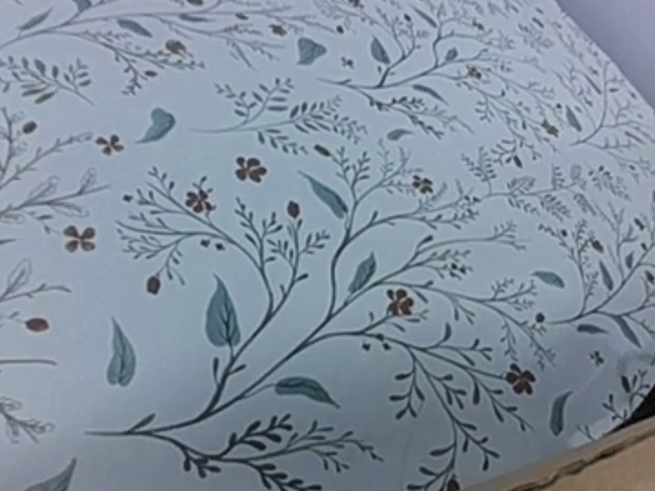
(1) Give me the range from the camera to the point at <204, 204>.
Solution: ~0.274 m
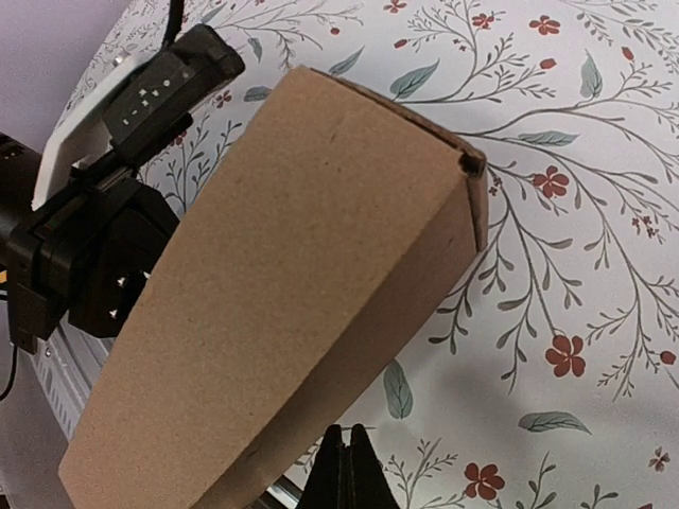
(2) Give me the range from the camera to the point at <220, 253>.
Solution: ~0.080 m
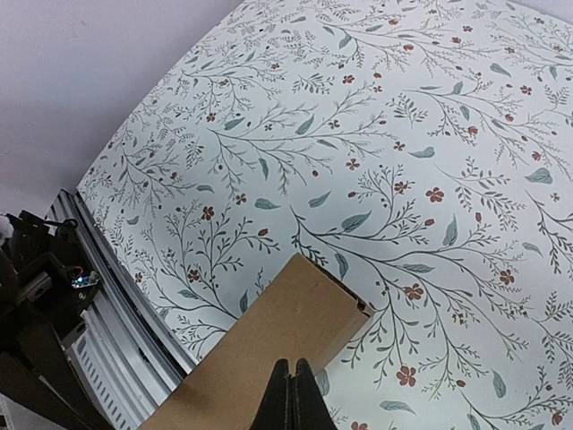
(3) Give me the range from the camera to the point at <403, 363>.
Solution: ~0.224 m
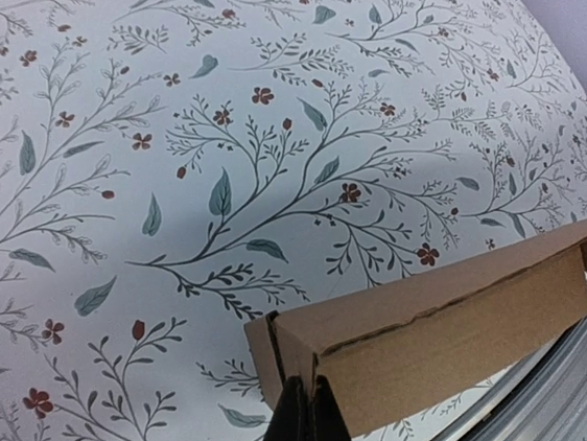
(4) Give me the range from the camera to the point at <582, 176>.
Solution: ~0.344 m
